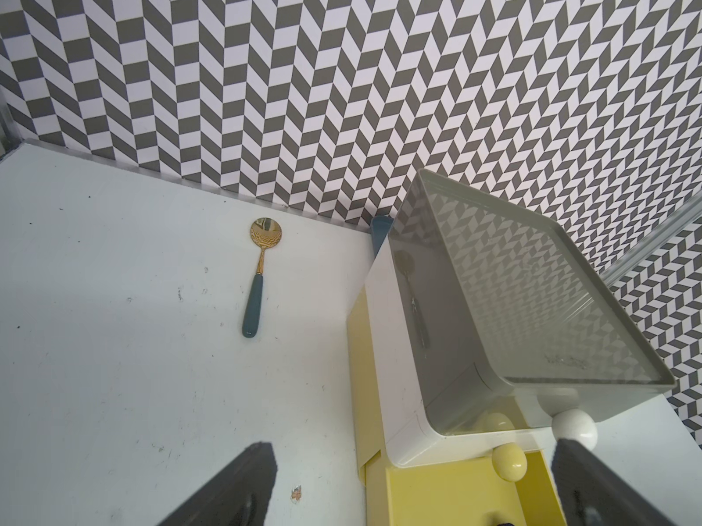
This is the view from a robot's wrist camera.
Q1. depth from camera for the point at x=434, y=35
A1. 39 cm.

Q2. depth from camera for the point at x=470, y=257
A2. 22 cm.

Q3. depth from camera for the point at x=636, y=388
A3. 18 cm.

Q4. depth from camera for the point at x=614, y=387
A4. 17 cm.

Q5. depth from camera for the point at x=436, y=245
A5. 22 cm.

Q6. depth from camera for the point at x=93, y=253
A6. 37 cm.

Q7. How far is the point at x=93, y=253 away from the point at x=434, y=35?
A7. 47 cm.

